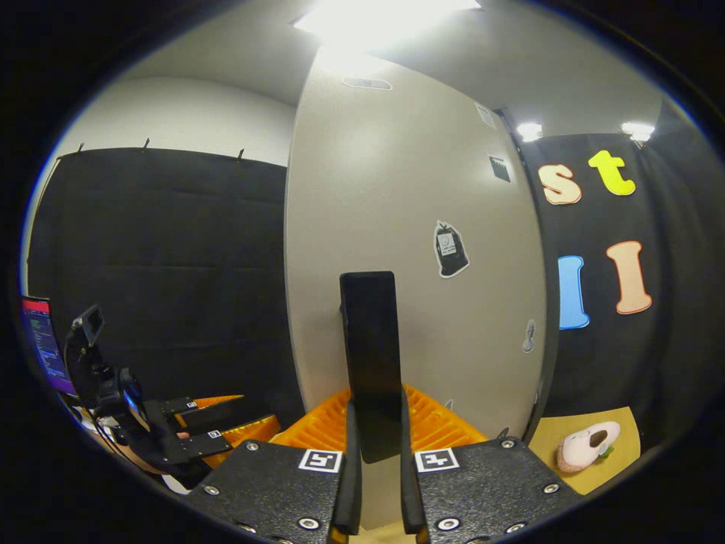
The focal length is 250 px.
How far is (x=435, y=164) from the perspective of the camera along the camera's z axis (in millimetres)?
203

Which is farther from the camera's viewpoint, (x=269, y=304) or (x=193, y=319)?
(x=269, y=304)

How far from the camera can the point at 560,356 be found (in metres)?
0.570

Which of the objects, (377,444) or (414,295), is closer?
(377,444)

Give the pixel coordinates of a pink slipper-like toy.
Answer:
(586, 445)

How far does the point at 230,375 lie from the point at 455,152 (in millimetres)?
842

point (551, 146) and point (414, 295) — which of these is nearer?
point (414, 295)

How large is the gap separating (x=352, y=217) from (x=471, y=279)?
126 mm

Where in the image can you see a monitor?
(42, 344)

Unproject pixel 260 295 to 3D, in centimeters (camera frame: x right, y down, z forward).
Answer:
(-33.5, 8.6, 74.1)

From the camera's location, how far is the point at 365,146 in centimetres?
17.2

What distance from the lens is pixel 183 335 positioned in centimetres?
56.0

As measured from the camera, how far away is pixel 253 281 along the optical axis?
733 millimetres

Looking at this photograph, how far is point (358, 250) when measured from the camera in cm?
16.0

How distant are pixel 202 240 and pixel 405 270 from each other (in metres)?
0.720

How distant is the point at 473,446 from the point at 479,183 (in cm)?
26.4

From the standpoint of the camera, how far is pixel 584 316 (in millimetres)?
533

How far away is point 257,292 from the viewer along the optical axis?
734 millimetres

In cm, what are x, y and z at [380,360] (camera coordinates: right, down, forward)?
(0.9, 5.2, 11.7)
